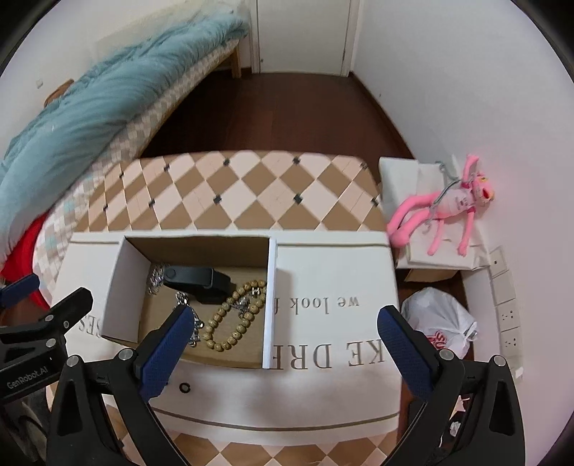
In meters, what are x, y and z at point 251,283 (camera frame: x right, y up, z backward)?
(-0.039, -0.045, -0.250)

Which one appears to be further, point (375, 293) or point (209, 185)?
point (209, 185)

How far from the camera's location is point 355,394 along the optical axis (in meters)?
0.195

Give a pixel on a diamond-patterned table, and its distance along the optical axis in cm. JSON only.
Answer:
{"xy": [251, 190], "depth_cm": 32.5}

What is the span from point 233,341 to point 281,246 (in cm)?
13.1

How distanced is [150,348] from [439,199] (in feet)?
2.538

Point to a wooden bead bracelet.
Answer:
[235, 317]

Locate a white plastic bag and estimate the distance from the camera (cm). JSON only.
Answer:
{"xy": [438, 315], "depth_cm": 52.2}

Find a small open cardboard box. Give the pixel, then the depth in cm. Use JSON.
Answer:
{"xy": [126, 287], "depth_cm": 20.5}

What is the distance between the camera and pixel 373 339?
0.740ft

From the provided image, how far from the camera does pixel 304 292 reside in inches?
9.98

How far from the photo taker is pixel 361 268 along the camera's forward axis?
0.268 metres

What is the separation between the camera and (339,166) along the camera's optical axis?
0.354 meters

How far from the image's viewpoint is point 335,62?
152.8 cm

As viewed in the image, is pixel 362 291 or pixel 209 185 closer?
pixel 362 291

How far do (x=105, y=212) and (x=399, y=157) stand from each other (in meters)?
1.300

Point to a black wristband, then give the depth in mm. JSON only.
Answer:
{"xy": [197, 278], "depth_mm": 207}

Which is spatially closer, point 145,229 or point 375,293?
point 375,293

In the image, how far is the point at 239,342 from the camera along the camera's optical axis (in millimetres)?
222

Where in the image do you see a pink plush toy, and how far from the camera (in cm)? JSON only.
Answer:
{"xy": [445, 212], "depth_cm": 57.7}

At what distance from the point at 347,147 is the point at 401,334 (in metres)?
1.163

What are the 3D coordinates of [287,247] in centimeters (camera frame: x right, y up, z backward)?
(0.3, -0.5, -28.1)

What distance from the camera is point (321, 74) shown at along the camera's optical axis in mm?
1648
